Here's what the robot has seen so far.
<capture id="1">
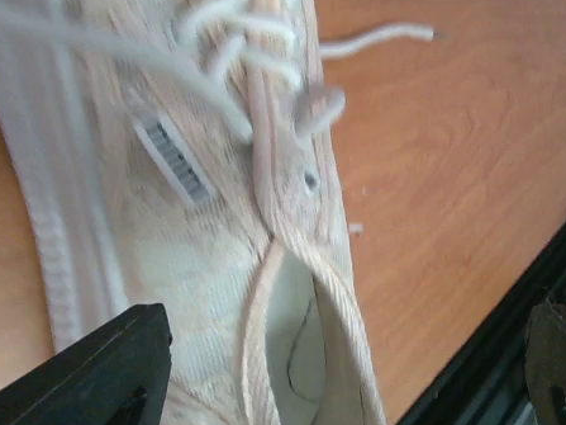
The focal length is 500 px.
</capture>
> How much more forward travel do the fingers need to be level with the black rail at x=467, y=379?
Roughly 16.5 cm ahead of the tips.
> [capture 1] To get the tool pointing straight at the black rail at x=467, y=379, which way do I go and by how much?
It needs 8.1 cm right and 20.3 cm down.
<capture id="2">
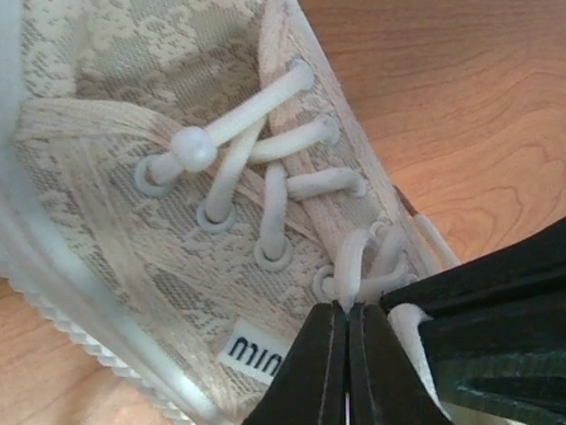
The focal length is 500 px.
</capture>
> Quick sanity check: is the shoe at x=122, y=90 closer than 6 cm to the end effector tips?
no
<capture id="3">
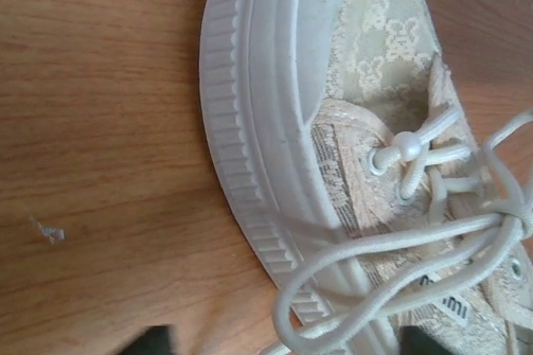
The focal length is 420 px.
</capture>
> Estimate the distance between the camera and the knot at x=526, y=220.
I'd estimate 13.4 cm.
